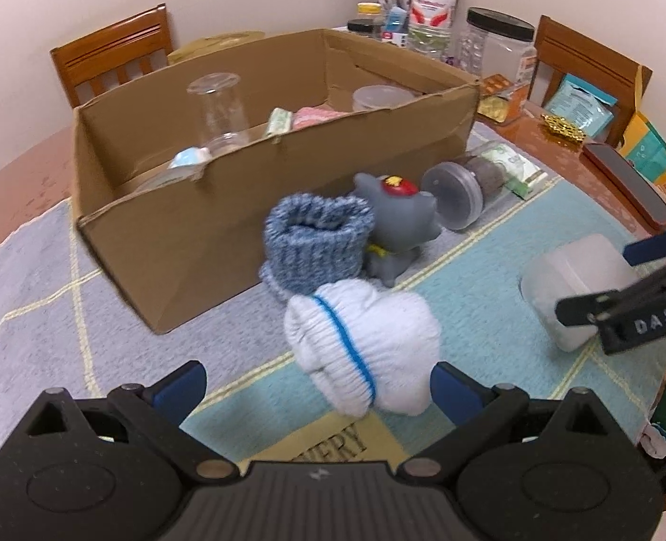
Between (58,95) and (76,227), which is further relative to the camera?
(58,95)

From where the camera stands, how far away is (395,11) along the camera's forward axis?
428 mm

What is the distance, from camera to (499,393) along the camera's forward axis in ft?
0.307

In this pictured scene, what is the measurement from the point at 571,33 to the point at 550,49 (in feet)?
0.309

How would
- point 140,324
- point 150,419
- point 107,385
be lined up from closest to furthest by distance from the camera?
point 150,419, point 107,385, point 140,324

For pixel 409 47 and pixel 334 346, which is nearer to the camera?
pixel 334 346

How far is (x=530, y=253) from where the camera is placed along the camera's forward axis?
0.254 metres

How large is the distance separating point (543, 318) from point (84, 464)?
0.798ft

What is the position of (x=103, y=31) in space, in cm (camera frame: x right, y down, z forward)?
(-66.9, -71.8, 69.2)

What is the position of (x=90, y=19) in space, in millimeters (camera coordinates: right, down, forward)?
(-727, -779, 666)

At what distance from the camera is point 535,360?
7.71 inches

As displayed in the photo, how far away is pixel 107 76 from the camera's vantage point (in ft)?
2.651

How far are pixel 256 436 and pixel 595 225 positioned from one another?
34.8 centimetres

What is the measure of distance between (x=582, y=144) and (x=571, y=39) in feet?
2.119

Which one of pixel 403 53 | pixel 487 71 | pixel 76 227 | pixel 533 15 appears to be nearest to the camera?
pixel 76 227

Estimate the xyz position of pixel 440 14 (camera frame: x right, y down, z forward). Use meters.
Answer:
(0.152, -0.352, 0.374)

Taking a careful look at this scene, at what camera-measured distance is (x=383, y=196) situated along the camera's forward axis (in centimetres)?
19.6

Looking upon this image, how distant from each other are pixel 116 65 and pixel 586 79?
4.538 ft

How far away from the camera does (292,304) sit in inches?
6.68

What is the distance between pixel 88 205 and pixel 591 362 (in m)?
0.333

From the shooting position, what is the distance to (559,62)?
29.06 inches

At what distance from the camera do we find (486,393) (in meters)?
0.098

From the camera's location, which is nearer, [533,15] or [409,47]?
[409,47]
